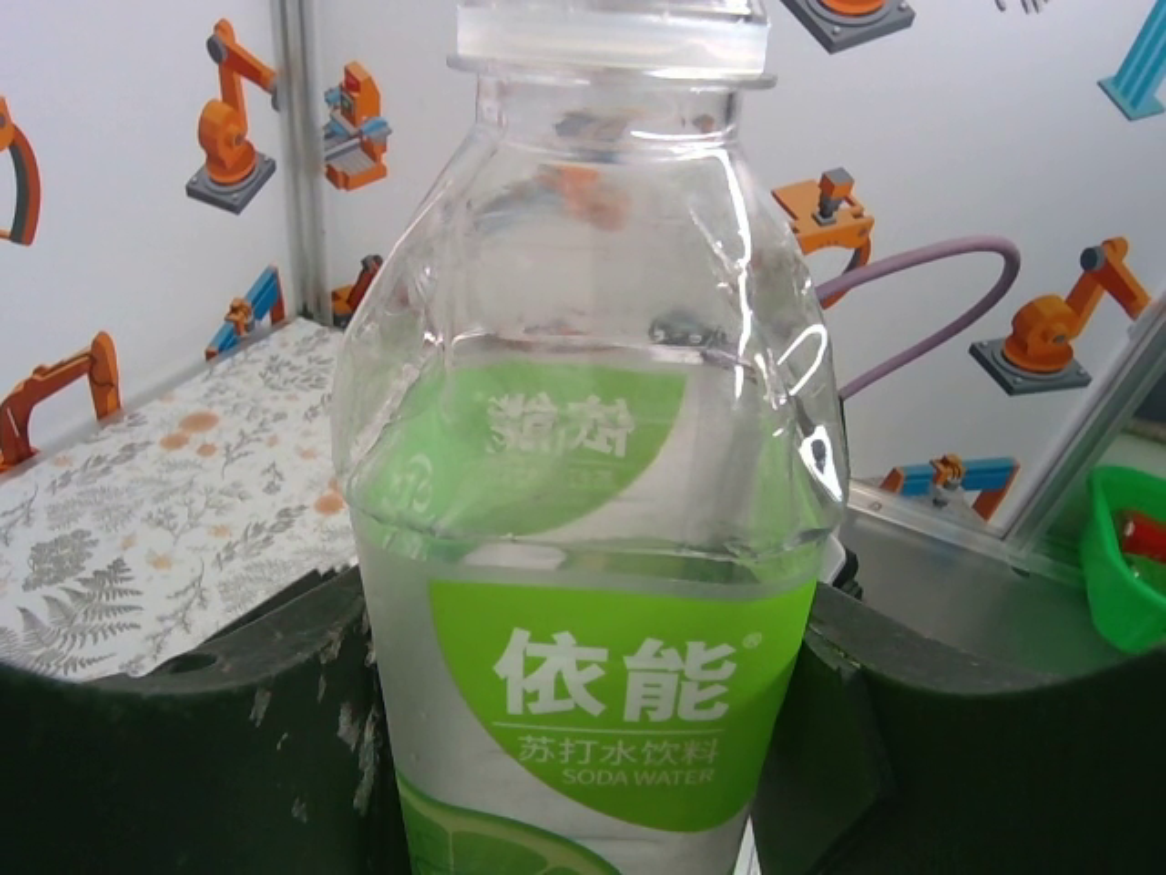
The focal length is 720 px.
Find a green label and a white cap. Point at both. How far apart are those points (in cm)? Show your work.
Green label: at (638, 702), depth ≈ 7.7 cm
White cap: at (662, 37), depth ≈ 7.3 cm
Offset across the image ≈ 7.0 cm
Depth offset = 7.7 − 7.3 = 0.4 cm
Distance = √(offset across the image² + depth offset²) = √(7.0² + 0.4²) = 7.0 cm
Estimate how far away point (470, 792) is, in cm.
8.4
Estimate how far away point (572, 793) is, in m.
0.084
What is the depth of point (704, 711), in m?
0.078
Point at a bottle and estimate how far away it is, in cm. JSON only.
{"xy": [589, 451], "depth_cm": 7.0}
